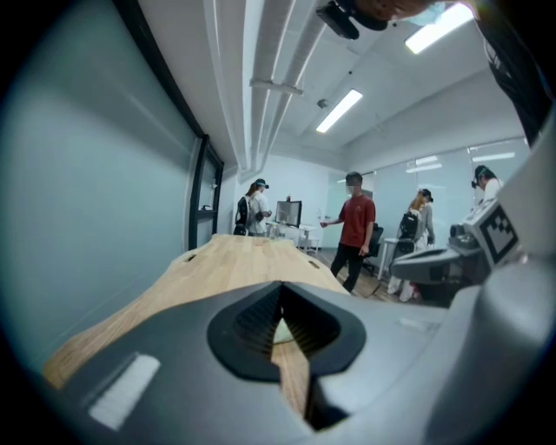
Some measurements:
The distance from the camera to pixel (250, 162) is 280.1 centimetres.
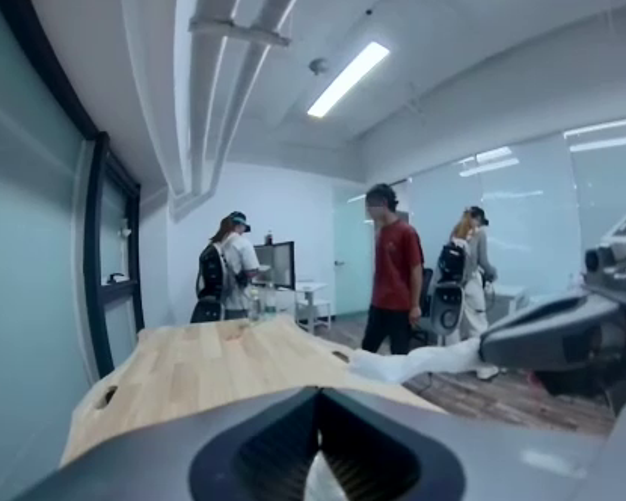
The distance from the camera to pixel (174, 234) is 276.7 centimetres.
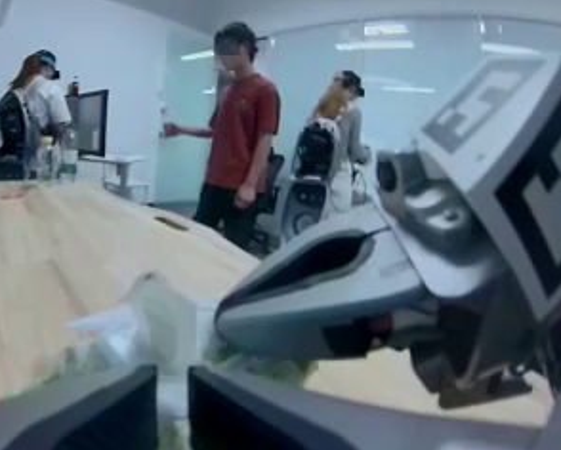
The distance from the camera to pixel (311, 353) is 13.1 centimetres.
